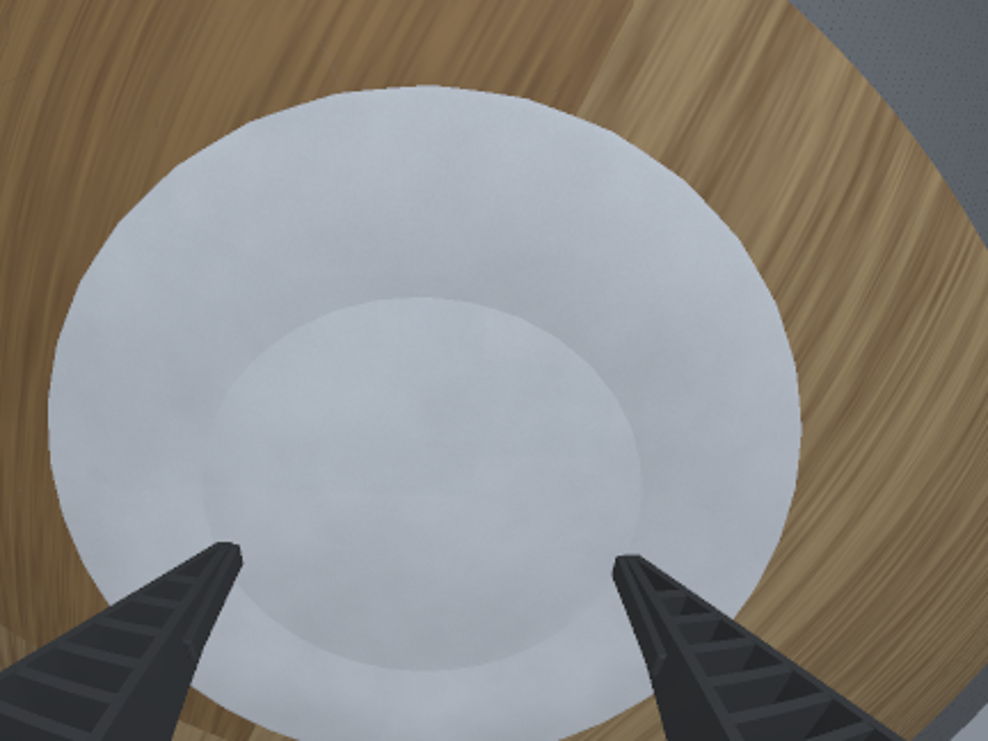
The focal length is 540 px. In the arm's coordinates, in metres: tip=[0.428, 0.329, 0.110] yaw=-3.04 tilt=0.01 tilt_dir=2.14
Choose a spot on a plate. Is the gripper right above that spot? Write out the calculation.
Plate: at (424, 415)
Spot straight below the gripper: (429, 460)
Offset right in the picture ≈ -0.002 m
Offset up in the picture ≈ 0.014 m
Picture right, in the arm's axes = (cos(yaw), sin(yaw)) = (cos(-3.04), sin(-3.04)) = (-0.995, -0.101)
Picture up, in the arm's axes = (-sin(yaw), cos(yaw)) = (0.101, -0.995)
Move = offset right × picture right + offset up × picture up = -0.002 × (-0.995, -0.101) + 0.014 × (0.101, -0.995) = (0.003, -0.014) m
New position = tip + move = (0.428, 0.329) + (0.003, -0.014) = (0.431, 0.315) m
Distance to move = √(0.003² + (-0.014)²) = 0.014 m
Lined up (within 0.02 m)? 0.014 < 0.02, so yes
